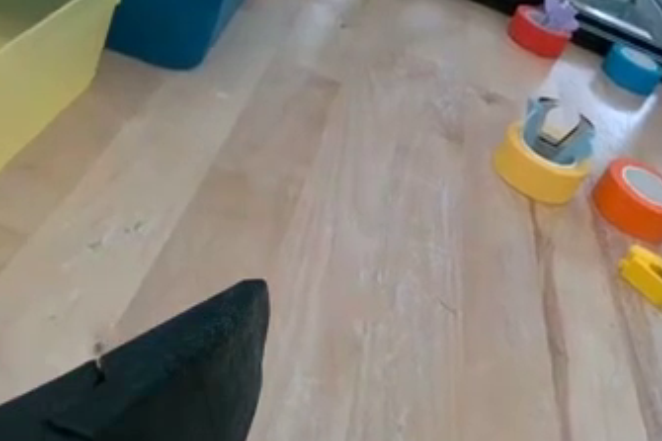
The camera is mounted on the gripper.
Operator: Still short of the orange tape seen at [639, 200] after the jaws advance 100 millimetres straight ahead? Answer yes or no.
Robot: yes
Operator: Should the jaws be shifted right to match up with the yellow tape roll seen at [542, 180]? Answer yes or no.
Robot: yes
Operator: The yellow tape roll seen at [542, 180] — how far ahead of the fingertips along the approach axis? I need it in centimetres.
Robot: 29.5
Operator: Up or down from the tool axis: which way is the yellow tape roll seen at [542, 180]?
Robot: down
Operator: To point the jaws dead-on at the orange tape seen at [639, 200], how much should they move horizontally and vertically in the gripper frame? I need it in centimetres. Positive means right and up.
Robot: [13.8, -9.7]
